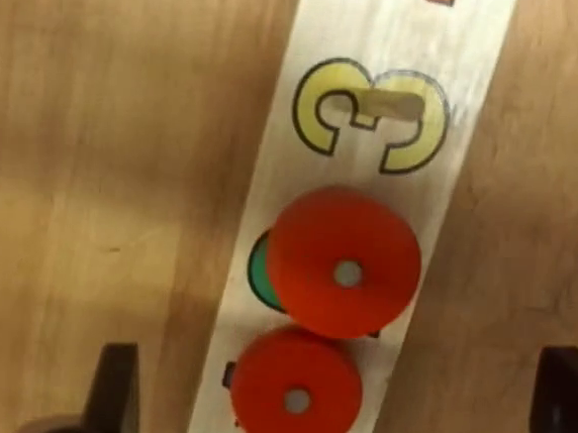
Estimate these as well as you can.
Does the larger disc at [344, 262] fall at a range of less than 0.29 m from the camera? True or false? True
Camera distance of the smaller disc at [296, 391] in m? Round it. 0.20
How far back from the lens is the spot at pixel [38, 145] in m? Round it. 0.20
